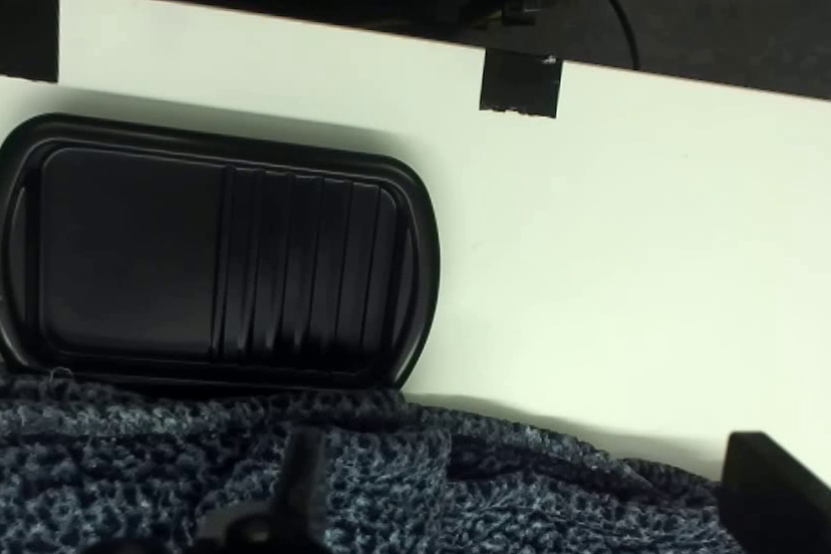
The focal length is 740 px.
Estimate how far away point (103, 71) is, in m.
0.412
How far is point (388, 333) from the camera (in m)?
0.463
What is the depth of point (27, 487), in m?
0.390
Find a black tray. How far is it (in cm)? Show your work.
Location: (133, 260)
Edge pixels: (191, 385), (223, 135)
Apparent span = sqrt((223 - 191)^2 + (385 - 135)^2) = 252 px
True span: about 15.0 cm
Depth = focal length * true span / apparent span = 740 * 15.0 / 252 = 44.0 cm
